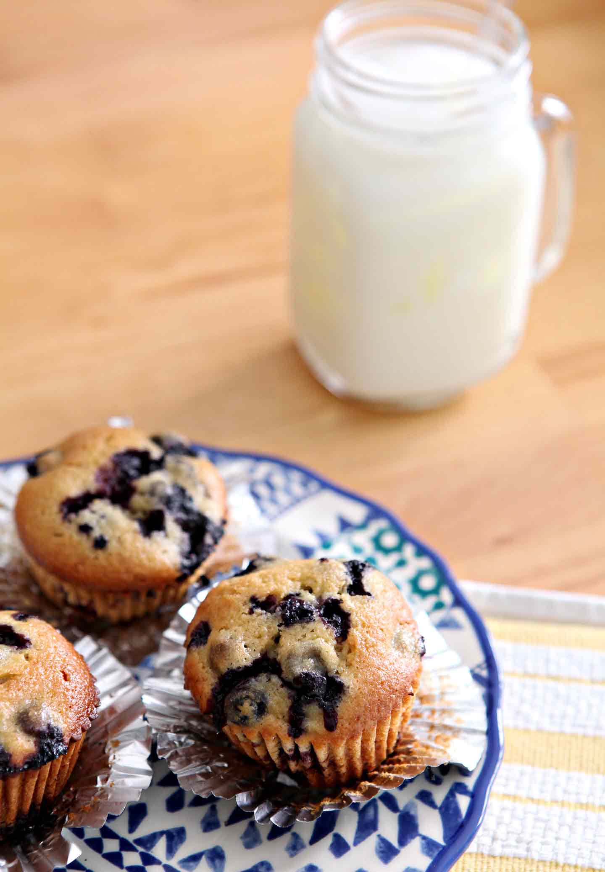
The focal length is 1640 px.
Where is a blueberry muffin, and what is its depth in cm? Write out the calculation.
Location: (307, 665)
Edges: (193, 618), (410, 709)
Span in the image = √((410 − 193)² + (709 − 618)²) = 235 px
True span ≈ 6.5 cm
Distance from the camera = focal length × true span ÷ span in the image = 1640 × 6.5 ÷ 235 = 45.4 cm
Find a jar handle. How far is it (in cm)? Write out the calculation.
Location: (556, 180)
Edges: (549, 274), (556, 98)
Span in the image = √((556 − 549)² + (274 − 98)²) = 176 px
True span ≈ 6.5 cm
Distance from the camera = focal length × true span ÷ span in the image = 1640 × 6.5 ÷ 176 = 60.6 cm
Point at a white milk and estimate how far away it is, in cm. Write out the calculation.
Location: (414, 218)
Edges: (398, 404), (427, 30)
Span in the image = √((427 − 398)² + (404 − 30)²) = 375 px
True span ≈ 12.7 cm
Distance from the camera = focal length × true span ÷ span in the image = 1640 × 12.7 ÷ 375 = 55.5 cm
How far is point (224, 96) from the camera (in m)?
0.743
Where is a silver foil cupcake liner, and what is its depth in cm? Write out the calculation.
Location: (279, 793)
Edges: (159, 738), (485, 730)
Span in the image = √((485 − 159)² + (738 − 730)²) = 326 px
True span ≈ 9.3 cm
Distance from the camera = focal length × true span ÷ span in the image = 1640 × 9.3 ÷ 326 = 46.8 cm
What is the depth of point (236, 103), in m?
0.740
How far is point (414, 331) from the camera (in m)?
0.574
